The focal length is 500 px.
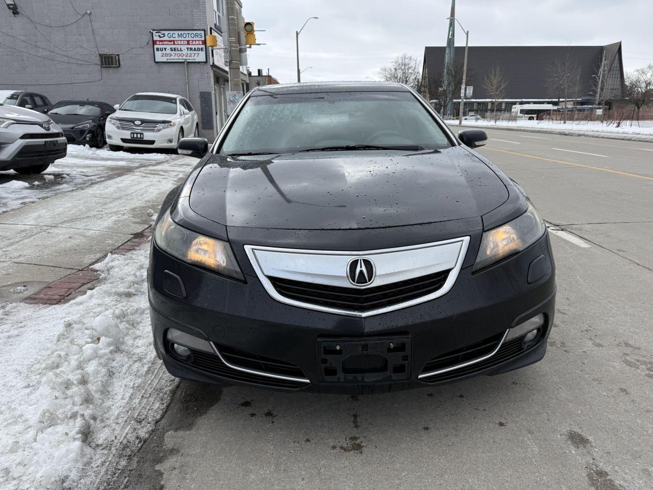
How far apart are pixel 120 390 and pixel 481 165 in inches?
86.9

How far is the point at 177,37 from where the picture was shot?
1823 centimetres

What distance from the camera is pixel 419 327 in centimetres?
189

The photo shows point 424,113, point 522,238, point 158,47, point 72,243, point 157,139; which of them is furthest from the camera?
point 158,47

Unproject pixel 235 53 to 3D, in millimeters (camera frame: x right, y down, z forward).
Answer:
(-2531, -5355, 13891)

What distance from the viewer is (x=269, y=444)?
2102mm

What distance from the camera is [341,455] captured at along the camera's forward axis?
2029mm

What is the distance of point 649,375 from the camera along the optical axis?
2.57 metres

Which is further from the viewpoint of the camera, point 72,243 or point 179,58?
point 179,58

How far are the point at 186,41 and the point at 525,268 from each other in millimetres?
18800

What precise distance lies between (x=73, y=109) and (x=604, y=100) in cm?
6293

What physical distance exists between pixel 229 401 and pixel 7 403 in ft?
3.22

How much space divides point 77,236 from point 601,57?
93.2 meters

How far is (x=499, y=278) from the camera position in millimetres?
2010

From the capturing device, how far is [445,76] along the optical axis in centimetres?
6981

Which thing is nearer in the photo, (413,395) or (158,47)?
(413,395)

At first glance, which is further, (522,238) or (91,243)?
(91,243)

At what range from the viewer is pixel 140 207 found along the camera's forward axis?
21.5ft

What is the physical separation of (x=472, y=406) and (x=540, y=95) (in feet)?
286

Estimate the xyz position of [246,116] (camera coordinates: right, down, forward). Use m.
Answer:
(-0.58, -0.93, 3.58)

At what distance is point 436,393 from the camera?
2.42 metres

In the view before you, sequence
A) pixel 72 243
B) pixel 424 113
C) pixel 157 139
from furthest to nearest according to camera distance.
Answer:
pixel 157 139, pixel 72 243, pixel 424 113

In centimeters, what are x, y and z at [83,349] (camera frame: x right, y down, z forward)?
(-128, 55, 262)
